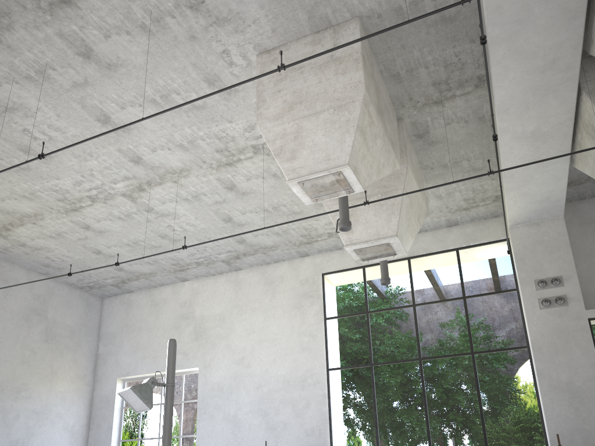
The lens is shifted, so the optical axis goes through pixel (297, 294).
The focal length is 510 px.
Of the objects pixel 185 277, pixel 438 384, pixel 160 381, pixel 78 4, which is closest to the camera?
pixel 78 4

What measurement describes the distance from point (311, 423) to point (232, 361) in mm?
3661

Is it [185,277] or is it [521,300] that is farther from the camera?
[185,277]

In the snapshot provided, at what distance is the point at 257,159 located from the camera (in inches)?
483

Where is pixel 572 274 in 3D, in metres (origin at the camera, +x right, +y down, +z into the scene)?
(7.19, -0.51, 13.37)

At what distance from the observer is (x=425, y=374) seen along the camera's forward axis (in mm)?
26471

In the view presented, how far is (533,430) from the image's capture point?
25.0 meters

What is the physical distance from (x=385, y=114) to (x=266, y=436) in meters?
10.8

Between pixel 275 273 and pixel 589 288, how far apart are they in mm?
9702

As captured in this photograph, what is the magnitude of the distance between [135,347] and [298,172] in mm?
13766

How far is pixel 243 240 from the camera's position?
16.4m

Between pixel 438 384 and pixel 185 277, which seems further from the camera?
pixel 438 384

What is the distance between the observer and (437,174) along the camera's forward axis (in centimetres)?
1313

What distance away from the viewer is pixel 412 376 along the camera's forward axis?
26546 mm

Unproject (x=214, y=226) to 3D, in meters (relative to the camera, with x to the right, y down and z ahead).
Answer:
(-2.53, -2.04, 15.47)

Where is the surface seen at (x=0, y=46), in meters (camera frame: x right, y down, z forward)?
(-5.18, -4.32, 8.91)

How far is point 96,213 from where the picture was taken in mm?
14496

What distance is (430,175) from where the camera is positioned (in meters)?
13.1

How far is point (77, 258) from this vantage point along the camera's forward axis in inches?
682

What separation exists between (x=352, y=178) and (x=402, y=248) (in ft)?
10.5

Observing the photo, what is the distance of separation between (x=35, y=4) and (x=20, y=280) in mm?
11717

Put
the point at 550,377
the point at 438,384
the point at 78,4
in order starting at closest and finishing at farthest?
1. the point at 78,4
2. the point at 550,377
3. the point at 438,384
